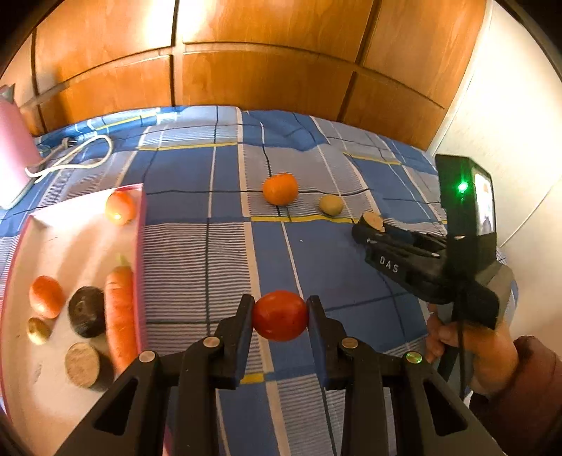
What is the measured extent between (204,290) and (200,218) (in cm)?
8.5

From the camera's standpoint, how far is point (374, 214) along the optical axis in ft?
0.809

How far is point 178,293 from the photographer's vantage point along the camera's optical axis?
0.164 meters

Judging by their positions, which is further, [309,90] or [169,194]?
[309,90]

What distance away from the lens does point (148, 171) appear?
246mm

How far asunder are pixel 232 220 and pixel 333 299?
5.16 inches

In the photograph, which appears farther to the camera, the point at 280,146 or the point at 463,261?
the point at 280,146

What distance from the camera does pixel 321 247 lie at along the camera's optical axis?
0.224 meters

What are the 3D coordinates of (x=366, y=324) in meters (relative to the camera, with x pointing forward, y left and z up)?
(0.176, -0.079, -0.073)

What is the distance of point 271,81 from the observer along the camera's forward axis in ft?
1.181

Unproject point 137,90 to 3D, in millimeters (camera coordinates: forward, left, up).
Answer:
(287, 292, 319)

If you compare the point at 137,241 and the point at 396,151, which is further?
the point at 396,151

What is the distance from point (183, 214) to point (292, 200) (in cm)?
12.2

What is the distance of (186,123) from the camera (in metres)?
0.320

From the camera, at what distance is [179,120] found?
1.098ft

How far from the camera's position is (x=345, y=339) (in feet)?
0.262

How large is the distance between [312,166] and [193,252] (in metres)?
0.220

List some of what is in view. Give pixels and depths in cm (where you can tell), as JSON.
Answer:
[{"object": "pink box", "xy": [14, 147]}, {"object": "white cable", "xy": [77, 154]}, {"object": "white wall", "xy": [509, 122]}, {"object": "carrot", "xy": [119, 315], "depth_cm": 11.6}, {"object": "pink tray", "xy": [137, 246], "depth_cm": 15.2}, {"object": "dark round fruit", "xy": [87, 310]}]
